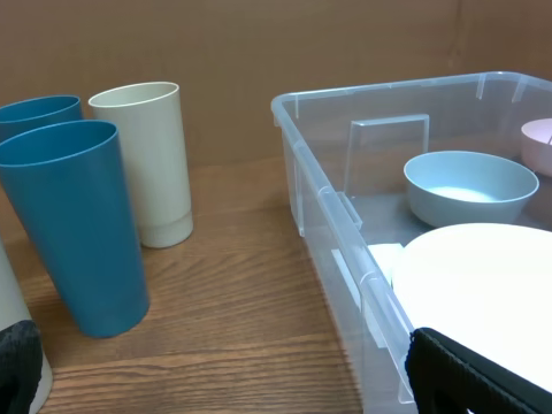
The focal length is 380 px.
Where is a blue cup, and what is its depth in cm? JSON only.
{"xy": [56, 165], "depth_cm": 23.1}
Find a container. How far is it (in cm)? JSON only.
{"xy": [358, 128], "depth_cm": 43.6}
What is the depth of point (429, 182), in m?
0.439
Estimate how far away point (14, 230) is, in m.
0.500
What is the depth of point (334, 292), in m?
0.298
